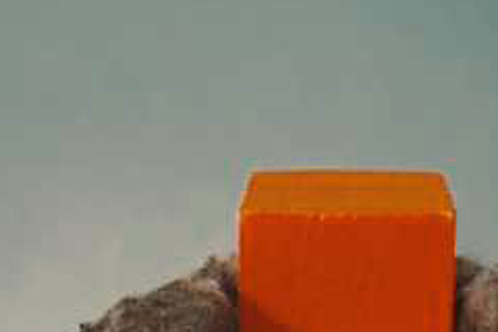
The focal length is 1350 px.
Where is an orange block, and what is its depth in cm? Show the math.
Position in the image: (345, 293)
Edges: (239, 296), (455, 296)
Size in pixels = 455 - 239 = 216 px
Real size ~ 2.2 cm
Depth = focal length * real size / size in pixels = 1350 * 2.2 / 216 = 13.8 cm
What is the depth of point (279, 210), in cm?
13.4
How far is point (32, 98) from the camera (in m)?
0.361
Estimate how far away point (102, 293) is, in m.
0.375
